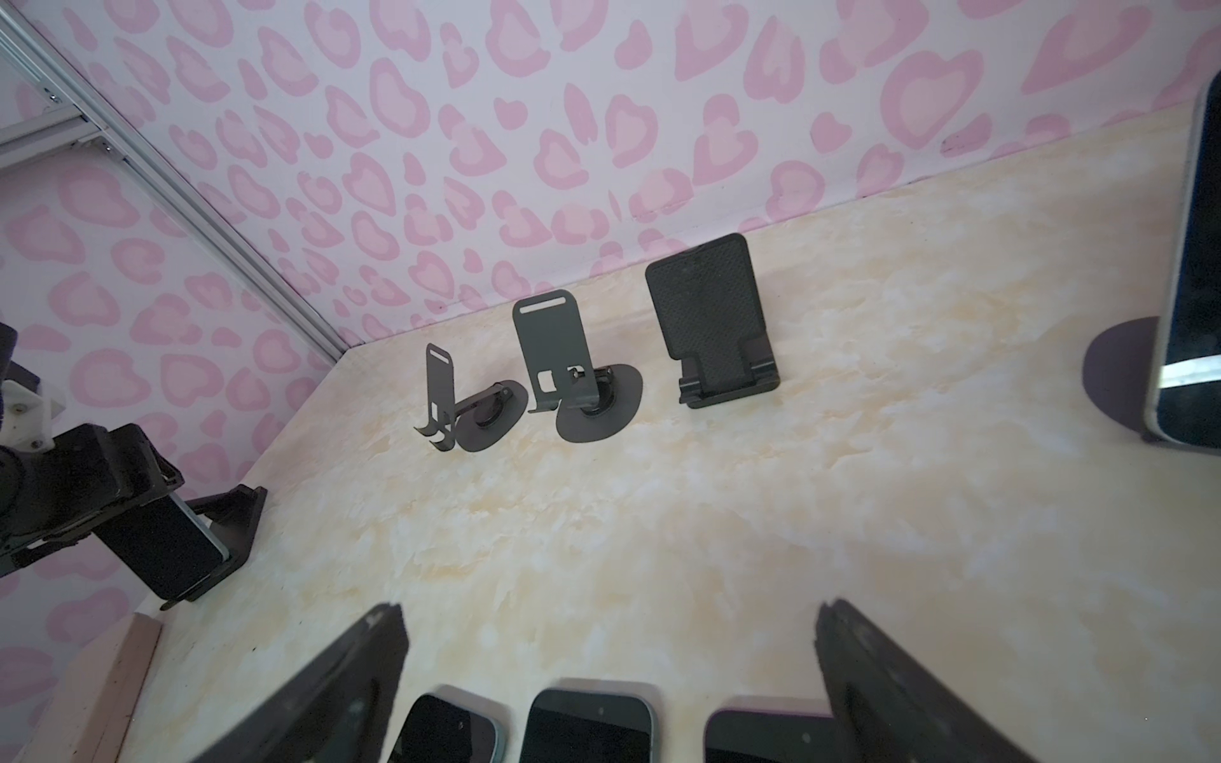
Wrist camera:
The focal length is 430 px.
**Does the black textured phone stand at 701,284 fit in 27mm of space side to side?**
No.

**How long do you think the black textured phone stand at 701,284 is? In millimetres, please. Leave out the unit.**
104

**Straight-line distance, the glossy black-screened phone at 447,732 to the black textured phone stand at 701,284? In millimetres, please. Leave out the unit.**
291

